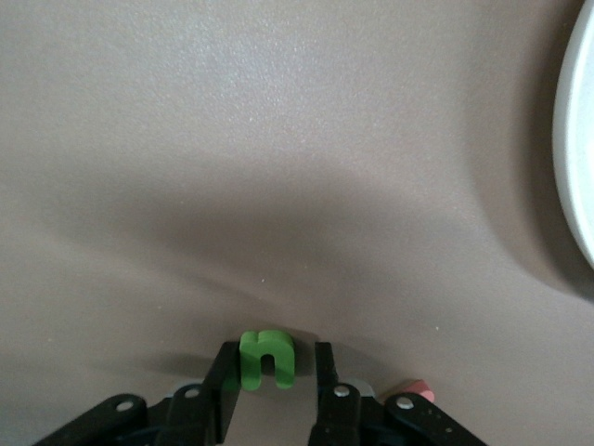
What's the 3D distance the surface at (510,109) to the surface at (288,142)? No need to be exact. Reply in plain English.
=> The surface at (510,109) and the surface at (288,142) are 90 mm apart.
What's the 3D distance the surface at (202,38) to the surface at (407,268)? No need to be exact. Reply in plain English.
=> The surface at (202,38) and the surface at (407,268) are 120 mm apart.
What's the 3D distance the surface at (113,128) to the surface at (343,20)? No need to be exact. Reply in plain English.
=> The surface at (113,128) and the surface at (343,20) are 92 mm apart.
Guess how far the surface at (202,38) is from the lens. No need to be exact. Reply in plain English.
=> The camera depth at the surface at (202,38) is 126 mm.
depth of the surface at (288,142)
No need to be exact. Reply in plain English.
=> The distance between the camera and the surface at (288,142) comes out to 137 mm.
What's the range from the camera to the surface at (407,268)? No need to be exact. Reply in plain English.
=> Relative to the camera, the surface at (407,268) sits at a depth of 155 mm.
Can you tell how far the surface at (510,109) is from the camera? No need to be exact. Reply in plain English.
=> The surface at (510,109) is at a depth of 143 mm.
